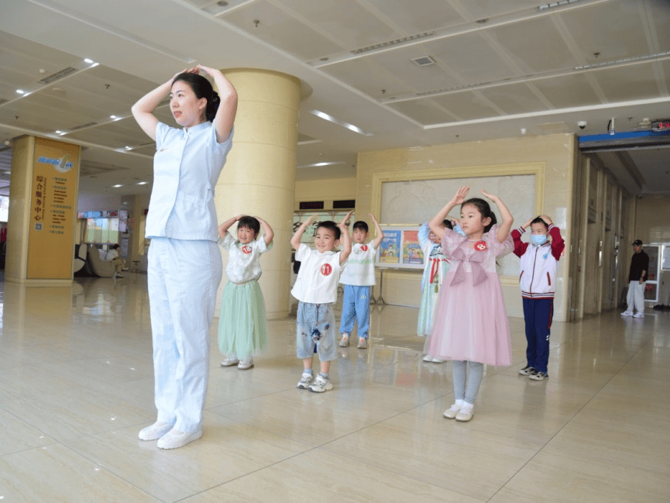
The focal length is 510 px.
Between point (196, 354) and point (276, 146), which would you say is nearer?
point (196, 354)

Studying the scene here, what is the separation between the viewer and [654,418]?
340cm

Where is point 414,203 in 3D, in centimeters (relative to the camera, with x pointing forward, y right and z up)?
(1267, 195, 119)

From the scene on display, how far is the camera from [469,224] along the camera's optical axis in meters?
3.21

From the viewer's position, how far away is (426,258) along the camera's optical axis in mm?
5553

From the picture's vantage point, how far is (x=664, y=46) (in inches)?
258

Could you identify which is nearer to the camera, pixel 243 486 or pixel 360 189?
pixel 243 486

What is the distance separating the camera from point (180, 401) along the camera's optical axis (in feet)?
7.89

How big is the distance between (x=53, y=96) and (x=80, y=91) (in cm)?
76

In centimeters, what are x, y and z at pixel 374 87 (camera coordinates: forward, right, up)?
(863, 66, 276)

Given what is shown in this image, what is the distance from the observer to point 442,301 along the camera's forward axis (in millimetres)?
3325

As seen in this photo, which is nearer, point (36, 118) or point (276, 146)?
point (276, 146)

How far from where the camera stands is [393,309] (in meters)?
11.1

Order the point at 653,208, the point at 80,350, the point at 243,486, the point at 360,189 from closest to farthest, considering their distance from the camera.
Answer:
the point at 243,486, the point at 80,350, the point at 360,189, the point at 653,208

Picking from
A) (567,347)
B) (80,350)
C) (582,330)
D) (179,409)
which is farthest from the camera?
(582,330)

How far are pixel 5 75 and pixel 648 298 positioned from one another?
64.3 feet

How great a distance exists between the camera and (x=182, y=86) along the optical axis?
7.81 ft

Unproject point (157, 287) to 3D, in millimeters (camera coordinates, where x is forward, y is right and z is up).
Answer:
(2398, -836, -168)

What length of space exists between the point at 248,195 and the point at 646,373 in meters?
5.32

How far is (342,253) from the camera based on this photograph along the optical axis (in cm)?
369

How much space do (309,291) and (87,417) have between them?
1630 mm

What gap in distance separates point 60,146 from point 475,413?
44.1 feet

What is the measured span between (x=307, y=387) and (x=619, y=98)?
7848 millimetres
